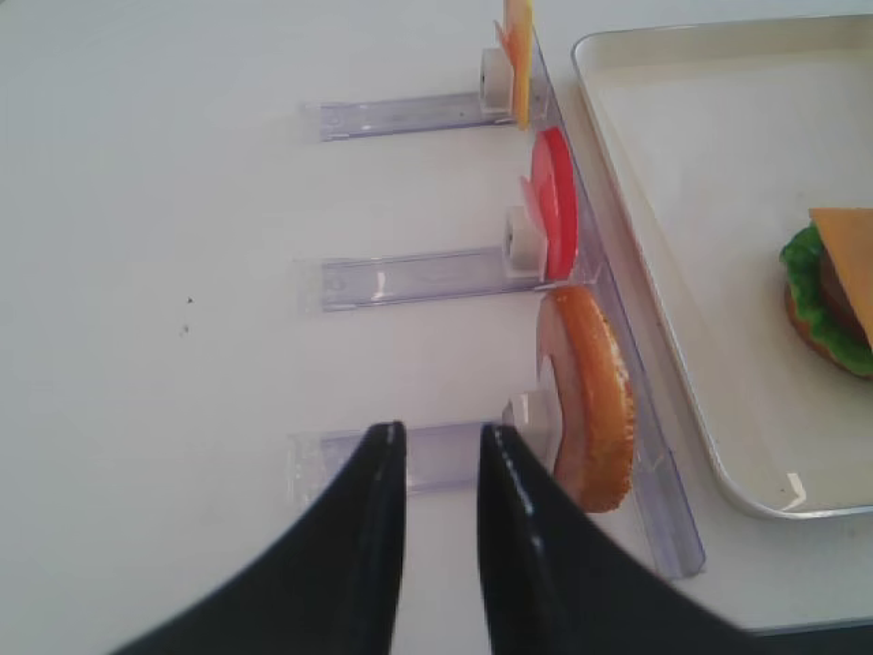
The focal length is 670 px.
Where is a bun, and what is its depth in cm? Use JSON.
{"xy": [574, 333], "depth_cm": 23.4}
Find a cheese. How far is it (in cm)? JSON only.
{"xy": [843, 228], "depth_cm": 32.0}
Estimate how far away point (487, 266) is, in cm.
38.1
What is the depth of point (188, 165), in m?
0.451
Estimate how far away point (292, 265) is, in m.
0.393
